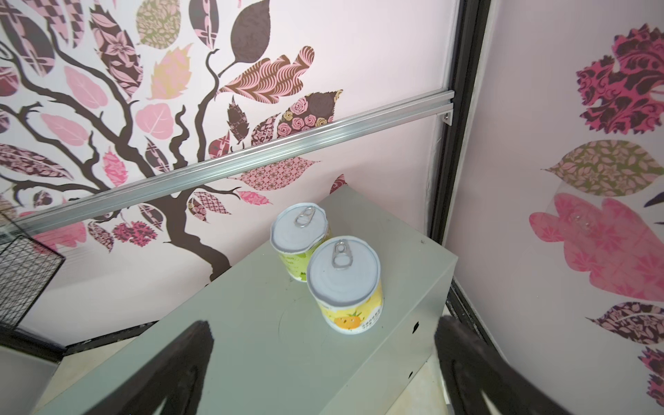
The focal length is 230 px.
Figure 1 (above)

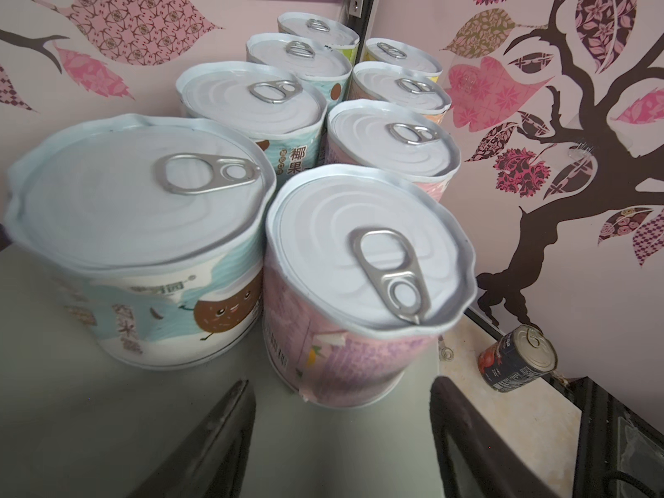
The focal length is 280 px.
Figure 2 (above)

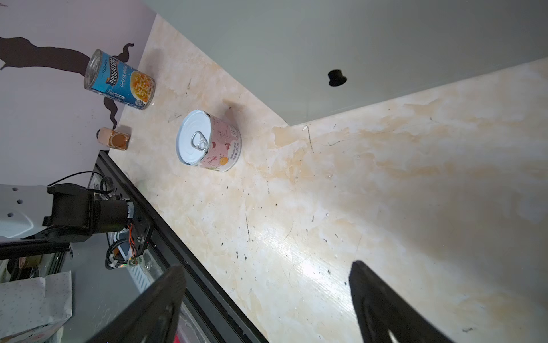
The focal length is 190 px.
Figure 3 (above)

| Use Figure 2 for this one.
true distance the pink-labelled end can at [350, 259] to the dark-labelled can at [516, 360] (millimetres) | 501 |
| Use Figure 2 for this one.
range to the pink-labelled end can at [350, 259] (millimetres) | 87 |
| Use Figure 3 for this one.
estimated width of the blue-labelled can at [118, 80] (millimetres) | 82 |
